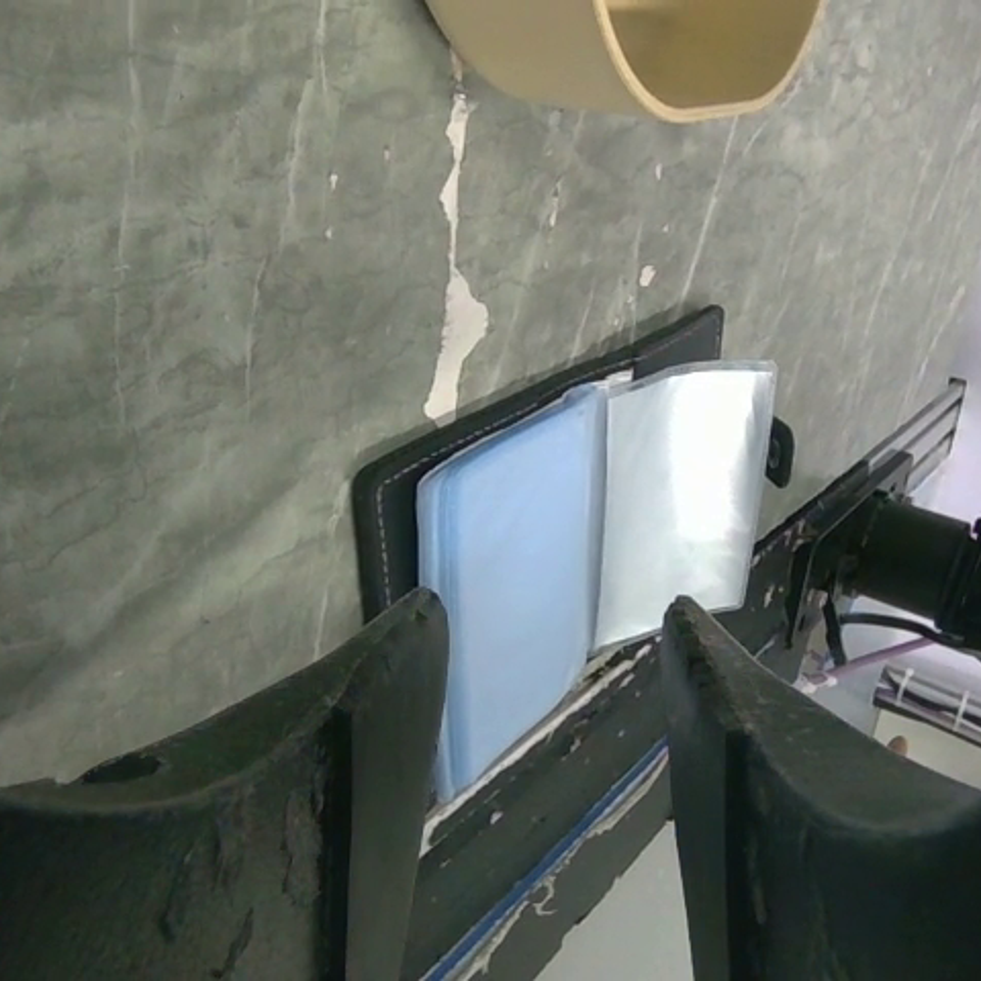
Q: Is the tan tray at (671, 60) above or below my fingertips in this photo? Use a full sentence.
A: The tan tray at (671, 60) appears above the fingertips in the photo.
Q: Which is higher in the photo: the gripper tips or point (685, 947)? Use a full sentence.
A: The gripper tips are higher in the photo.
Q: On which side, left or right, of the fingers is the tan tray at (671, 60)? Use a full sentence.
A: Relative to the gripper, the tan tray is on the right.
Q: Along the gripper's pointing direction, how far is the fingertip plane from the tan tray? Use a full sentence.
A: The fingertips would come level with the tan tray after a forward move of 4.7in.
